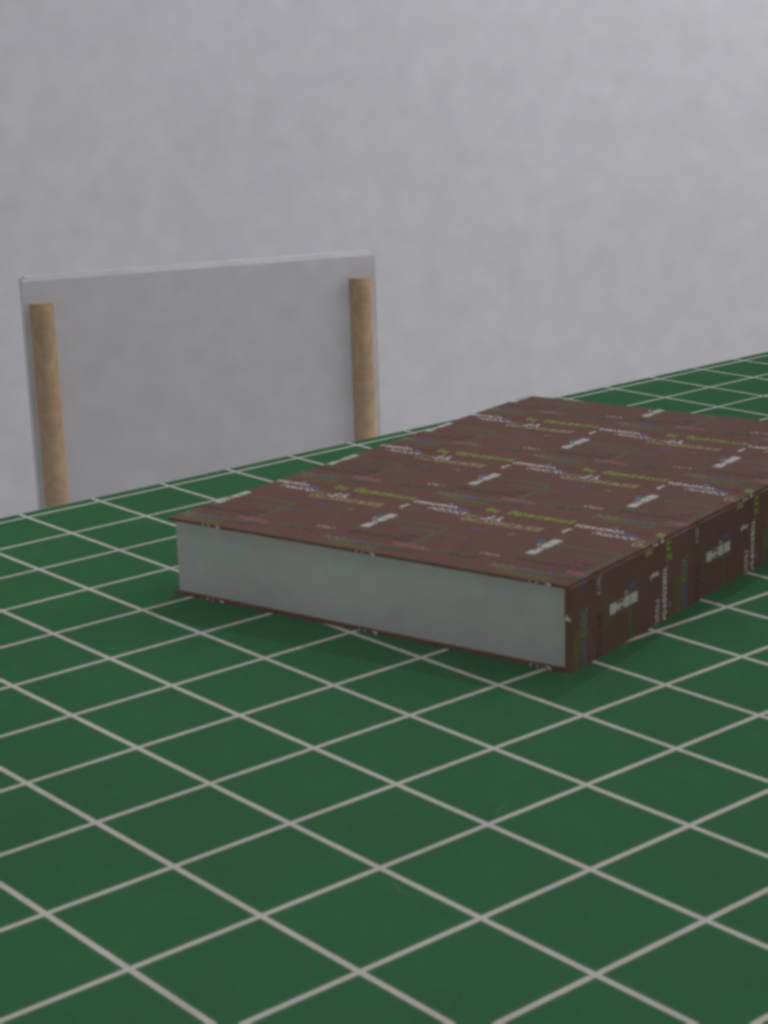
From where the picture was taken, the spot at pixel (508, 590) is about 60.3 centimetres away.
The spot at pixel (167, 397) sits 219.4 centimetres from the camera.
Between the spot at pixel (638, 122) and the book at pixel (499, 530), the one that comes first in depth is the book at pixel (499, 530).
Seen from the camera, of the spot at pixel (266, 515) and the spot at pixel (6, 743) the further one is the spot at pixel (266, 515).
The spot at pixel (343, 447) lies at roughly 91.3 centimetres from the camera.
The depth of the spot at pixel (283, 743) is 54.5 centimetres.
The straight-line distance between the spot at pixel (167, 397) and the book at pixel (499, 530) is 157.6 centimetres.
